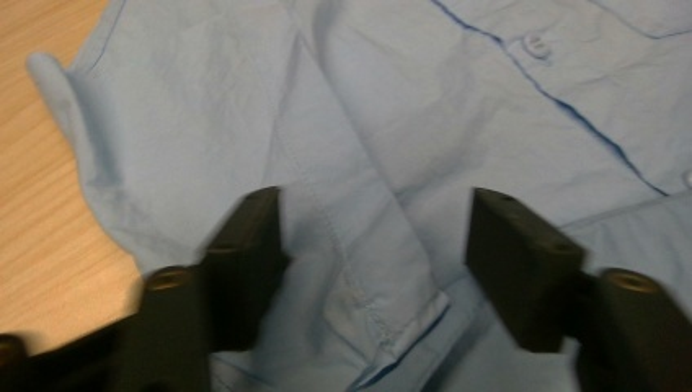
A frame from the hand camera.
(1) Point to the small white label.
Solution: No small white label in view
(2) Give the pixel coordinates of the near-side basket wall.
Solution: Near-side basket wall not visible
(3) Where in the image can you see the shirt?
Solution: (384, 105)
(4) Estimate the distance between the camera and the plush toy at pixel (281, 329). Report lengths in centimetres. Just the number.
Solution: Plush toy not found
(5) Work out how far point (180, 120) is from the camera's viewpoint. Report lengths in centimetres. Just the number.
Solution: 14.1
